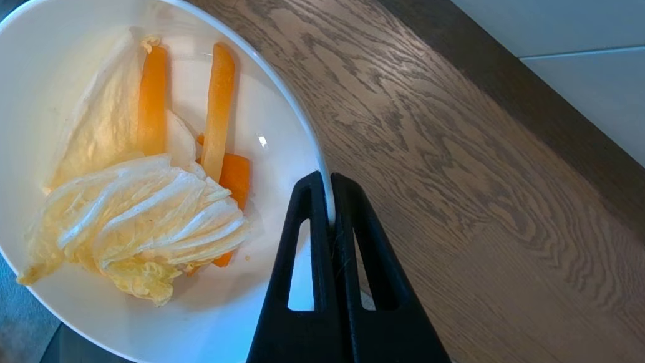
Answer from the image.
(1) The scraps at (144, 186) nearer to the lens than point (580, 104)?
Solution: Yep
